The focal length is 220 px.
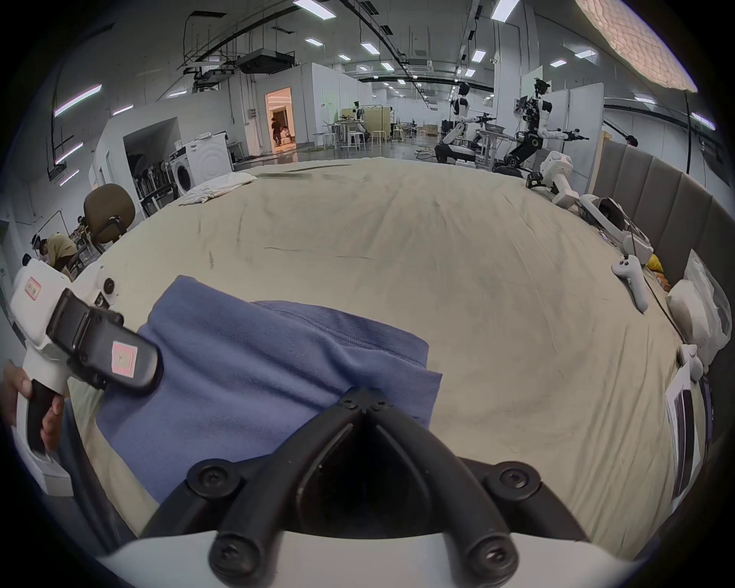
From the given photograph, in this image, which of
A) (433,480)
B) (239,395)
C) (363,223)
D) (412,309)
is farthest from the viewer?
(363,223)

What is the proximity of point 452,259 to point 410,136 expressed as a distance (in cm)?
679.7

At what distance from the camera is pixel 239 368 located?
11.4cm

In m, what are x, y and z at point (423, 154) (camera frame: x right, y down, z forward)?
(1.148, -2.864, 3.771)

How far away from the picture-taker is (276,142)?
18.146 feet

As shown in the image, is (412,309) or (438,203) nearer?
(412,309)

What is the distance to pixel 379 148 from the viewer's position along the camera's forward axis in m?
4.42

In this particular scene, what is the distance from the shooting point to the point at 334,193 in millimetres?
420

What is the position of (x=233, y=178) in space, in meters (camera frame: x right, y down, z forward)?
(-0.476, -0.410, 0.603)

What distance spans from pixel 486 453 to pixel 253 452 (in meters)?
0.14

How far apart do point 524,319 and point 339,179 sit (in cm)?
51.6

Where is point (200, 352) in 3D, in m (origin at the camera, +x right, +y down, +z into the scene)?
(-0.112, 0.039, 0.114)

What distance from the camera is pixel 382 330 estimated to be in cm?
14.3

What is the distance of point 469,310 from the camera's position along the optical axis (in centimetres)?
18.3

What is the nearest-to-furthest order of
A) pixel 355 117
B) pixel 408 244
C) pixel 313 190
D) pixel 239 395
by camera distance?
1. pixel 239 395
2. pixel 408 244
3. pixel 313 190
4. pixel 355 117

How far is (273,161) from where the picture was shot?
171.75 inches

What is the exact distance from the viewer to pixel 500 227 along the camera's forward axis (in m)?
0.31

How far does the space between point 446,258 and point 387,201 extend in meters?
0.19

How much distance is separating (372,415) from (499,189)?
2.177 feet

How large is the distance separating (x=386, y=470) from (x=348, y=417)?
0.03m

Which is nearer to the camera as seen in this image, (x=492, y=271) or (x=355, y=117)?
(x=492, y=271)

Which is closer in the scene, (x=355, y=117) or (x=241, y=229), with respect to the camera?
(x=241, y=229)

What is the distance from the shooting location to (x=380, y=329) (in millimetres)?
143
